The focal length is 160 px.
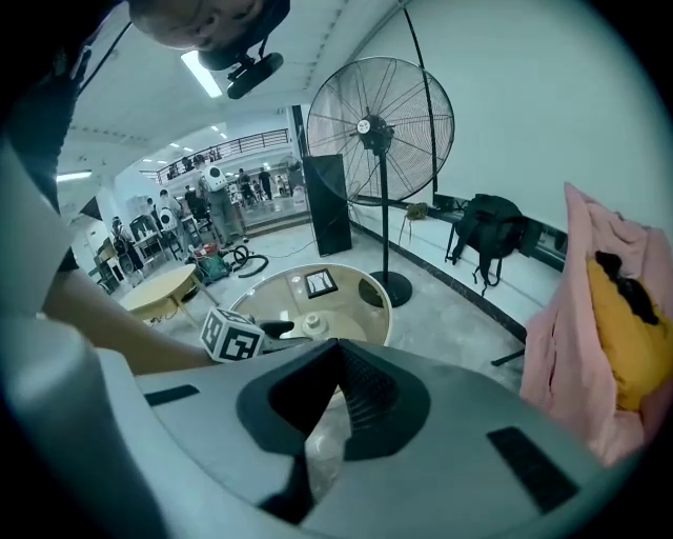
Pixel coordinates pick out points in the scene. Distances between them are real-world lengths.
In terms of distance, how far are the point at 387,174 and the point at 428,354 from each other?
3.365ft

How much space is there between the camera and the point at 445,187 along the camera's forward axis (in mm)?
1174

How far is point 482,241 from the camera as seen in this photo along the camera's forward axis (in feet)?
2.518

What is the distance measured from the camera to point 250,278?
171.0 cm

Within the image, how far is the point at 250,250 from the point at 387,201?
8.007 feet

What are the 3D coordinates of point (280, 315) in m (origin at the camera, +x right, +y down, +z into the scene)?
(-0.280, 0.264, 0.704)

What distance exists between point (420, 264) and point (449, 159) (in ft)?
3.233

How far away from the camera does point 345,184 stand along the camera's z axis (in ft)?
2.948

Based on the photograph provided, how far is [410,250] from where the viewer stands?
1.520 meters

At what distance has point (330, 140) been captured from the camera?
818mm

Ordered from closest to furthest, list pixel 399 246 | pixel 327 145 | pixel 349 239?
pixel 327 145, pixel 399 246, pixel 349 239

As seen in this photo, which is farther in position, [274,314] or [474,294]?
[474,294]

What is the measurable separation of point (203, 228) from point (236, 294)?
3.269 meters

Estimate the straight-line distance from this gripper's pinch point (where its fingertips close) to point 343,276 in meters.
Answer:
0.610

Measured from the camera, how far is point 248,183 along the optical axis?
13.778 ft

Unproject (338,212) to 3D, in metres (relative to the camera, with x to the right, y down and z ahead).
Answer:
(-0.011, -0.540, 1.742)

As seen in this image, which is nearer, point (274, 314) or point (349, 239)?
point (274, 314)

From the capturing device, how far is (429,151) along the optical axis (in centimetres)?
57.7

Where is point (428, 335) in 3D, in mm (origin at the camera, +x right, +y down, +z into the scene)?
(556, 470, 851)

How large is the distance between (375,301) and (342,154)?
0.842 m

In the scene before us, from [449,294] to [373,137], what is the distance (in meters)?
1.225

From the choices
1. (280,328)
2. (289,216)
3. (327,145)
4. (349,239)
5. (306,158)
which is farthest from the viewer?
(289,216)

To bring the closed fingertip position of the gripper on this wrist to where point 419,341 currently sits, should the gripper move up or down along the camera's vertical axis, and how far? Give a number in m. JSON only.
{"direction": "down", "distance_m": 0.439}

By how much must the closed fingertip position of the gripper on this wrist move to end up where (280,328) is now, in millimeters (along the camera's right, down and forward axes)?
(-137, 117, 250)

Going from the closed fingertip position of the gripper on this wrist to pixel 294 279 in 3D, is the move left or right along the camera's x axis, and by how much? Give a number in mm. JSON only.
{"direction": "left", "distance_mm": 216}

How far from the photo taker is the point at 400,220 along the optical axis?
1.557m

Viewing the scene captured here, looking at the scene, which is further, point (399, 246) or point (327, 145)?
point (399, 246)
